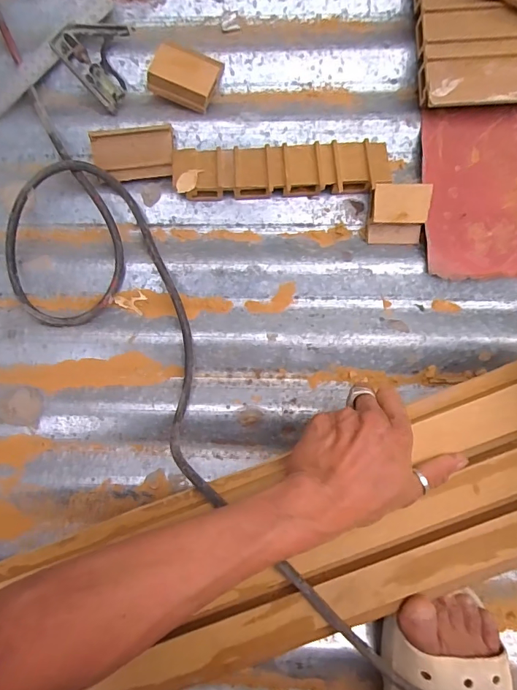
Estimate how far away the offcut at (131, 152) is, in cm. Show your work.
Edge pixels: (91, 156), (174, 148)
Actual size ≈ 8.6 cm
Apparent size = sqrt((174 - 91)^2 + (156 - 148)^2) = 83 px
Focal length ≈ 430 px
Depth = focal length * actual size / apparent size = 430 * 8.6 / 83 = 44.6 cm
